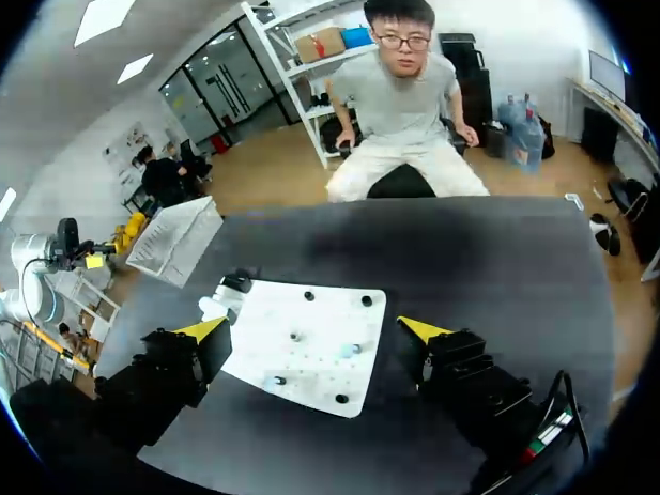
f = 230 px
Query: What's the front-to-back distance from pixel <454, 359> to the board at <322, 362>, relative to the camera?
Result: approx. 17.8 centimeters
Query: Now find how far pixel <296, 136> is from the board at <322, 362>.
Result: approx. 324.7 centimeters
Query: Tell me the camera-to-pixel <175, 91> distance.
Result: approx. 277.7 centimeters
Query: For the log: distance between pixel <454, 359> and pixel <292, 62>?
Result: approx. 201.4 centimeters
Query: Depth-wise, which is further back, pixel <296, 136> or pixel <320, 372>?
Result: pixel <296, 136>
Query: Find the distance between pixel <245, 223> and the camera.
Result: approx. 50.6 centimeters
